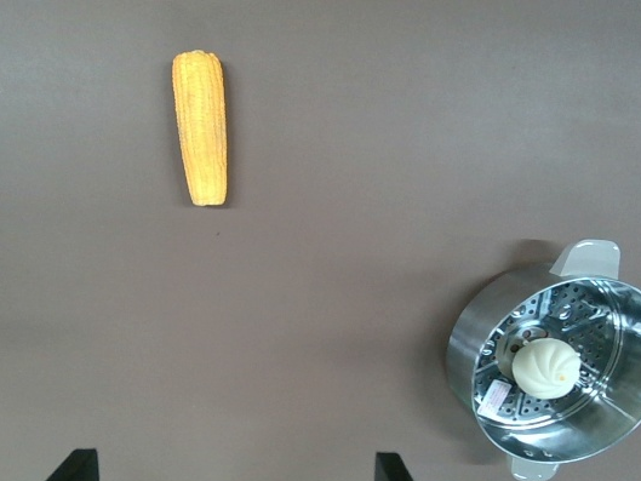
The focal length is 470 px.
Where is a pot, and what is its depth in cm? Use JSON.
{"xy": [574, 302], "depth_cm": 59.6}
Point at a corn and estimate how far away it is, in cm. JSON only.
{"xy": [198, 72], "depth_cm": 46.3}
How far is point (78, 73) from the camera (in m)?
0.50
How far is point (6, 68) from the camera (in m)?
0.49
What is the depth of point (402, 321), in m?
0.60
